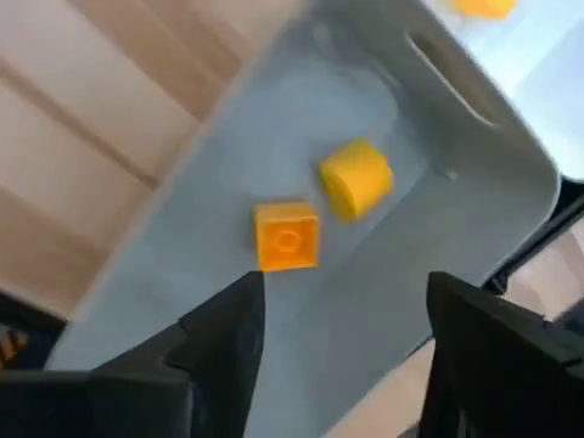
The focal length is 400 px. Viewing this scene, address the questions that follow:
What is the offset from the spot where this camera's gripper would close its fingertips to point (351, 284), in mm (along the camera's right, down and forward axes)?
(20, 22, 136)

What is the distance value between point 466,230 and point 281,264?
100 mm

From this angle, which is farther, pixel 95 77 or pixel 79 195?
pixel 79 195

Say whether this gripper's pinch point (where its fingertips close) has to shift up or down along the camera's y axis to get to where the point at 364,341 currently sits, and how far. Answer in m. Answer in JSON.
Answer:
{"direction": "down", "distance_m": 0.049}

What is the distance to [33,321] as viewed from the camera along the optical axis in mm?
240

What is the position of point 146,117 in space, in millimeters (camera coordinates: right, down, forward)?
(-70, -49, 195)

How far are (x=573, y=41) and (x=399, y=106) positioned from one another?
92 mm

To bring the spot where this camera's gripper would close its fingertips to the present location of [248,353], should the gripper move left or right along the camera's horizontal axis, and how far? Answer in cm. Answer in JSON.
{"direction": "left", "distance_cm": 2.7}

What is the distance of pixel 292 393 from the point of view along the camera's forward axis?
23.3cm

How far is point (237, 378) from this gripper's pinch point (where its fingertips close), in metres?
0.042

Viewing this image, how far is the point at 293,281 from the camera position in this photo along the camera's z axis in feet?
0.844

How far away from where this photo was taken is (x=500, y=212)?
18.8 cm

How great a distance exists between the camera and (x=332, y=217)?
0.241 m

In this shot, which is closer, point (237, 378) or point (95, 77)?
point (237, 378)

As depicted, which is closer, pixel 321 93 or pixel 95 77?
pixel 95 77

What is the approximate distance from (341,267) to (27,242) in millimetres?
177

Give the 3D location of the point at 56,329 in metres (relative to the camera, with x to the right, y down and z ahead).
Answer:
(-0.142, 0.067, 0.246)

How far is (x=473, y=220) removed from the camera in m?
0.198

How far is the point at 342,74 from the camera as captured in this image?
20.2 centimetres

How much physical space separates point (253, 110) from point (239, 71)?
2.0 cm

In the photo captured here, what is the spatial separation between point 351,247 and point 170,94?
0.138 metres

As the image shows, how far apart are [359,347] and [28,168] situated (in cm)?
19.2

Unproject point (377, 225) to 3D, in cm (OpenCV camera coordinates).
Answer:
(5.5, 0.4, 24.8)

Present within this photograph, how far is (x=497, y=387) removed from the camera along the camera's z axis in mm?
71

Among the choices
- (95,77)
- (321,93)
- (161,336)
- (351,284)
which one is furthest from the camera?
(351,284)

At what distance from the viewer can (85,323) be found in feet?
0.810

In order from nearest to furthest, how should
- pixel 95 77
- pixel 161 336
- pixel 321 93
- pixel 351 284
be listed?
1. pixel 161 336
2. pixel 95 77
3. pixel 321 93
4. pixel 351 284
